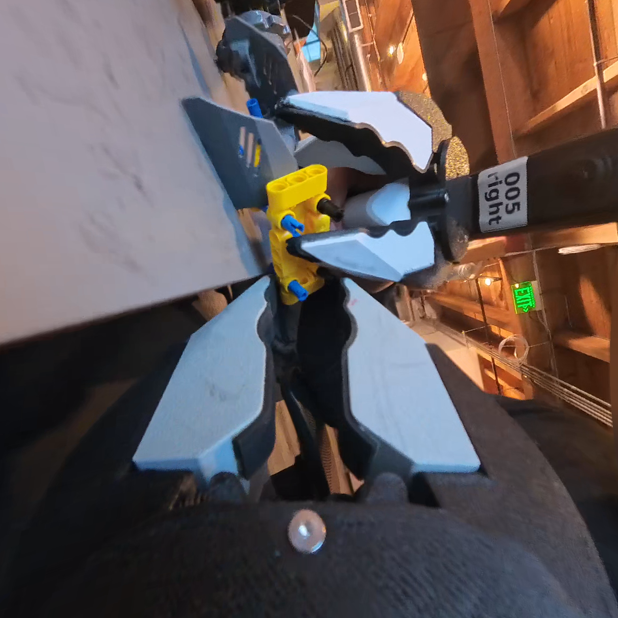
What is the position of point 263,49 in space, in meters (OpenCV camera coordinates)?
(-0.023, -0.130, 0.159)

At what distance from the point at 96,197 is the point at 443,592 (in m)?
0.070

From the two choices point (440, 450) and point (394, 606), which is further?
point (440, 450)

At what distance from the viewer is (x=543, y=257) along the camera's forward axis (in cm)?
377.0

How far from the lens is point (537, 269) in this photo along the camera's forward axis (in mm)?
3795

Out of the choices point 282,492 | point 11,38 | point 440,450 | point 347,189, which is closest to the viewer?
point 11,38

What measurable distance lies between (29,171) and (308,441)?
398mm

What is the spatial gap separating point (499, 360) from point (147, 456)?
526.3 cm

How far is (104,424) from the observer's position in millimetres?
69

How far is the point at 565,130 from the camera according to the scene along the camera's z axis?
3245mm

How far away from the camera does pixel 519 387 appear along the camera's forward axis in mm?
4718

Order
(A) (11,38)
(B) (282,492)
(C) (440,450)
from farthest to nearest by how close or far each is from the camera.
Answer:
(B) (282,492) → (C) (440,450) → (A) (11,38)

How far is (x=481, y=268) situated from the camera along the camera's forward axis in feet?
14.628

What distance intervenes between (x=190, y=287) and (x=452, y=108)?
470.9cm

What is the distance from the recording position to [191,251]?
6.6 centimetres

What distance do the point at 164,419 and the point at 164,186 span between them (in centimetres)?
5.0

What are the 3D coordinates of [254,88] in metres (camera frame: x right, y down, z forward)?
(-0.030, -0.120, 0.173)

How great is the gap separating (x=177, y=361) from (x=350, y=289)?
2.56 inches

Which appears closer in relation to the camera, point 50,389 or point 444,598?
point 444,598

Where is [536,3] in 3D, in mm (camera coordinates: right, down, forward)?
(2321, -3122, 3262)

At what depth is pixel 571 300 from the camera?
3.777 meters

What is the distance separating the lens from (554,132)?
11.092 feet

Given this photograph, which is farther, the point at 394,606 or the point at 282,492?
the point at 282,492
